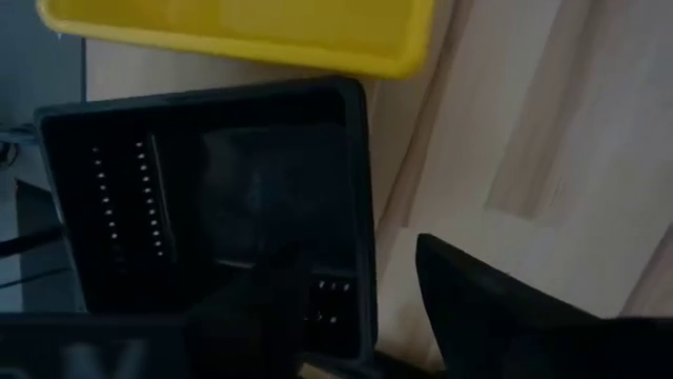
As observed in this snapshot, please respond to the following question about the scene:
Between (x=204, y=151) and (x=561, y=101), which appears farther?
(x=204, y=151)

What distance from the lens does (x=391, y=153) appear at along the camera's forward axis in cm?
22.3

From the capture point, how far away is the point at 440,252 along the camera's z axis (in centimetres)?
9.0

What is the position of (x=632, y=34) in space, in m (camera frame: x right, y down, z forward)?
(0.150, -0.081, 0.173)

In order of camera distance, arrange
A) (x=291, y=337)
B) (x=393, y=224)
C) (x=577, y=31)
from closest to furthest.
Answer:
(x=291, y=337), (x=577, y=31), (x=393, y=224)

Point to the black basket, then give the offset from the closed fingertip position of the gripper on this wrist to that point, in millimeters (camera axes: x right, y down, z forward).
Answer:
[210,200], offset (-103, -13, 137)

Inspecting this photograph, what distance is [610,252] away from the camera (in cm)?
19.8

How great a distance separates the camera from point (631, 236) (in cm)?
19.3

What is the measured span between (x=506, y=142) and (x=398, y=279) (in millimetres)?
115

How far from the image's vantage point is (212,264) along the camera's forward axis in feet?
0.841

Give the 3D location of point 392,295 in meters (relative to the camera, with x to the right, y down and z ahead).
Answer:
(0.039, 0.074, 0.246)

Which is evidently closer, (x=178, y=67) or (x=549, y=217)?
(x=549, y=217)

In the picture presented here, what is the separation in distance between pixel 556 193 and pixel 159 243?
0.877ft

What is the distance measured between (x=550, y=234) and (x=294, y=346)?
187 mm

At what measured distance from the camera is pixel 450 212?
22.0 cm

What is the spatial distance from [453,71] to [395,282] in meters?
0.145

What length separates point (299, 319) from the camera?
0.085 m

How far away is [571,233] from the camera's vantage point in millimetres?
202
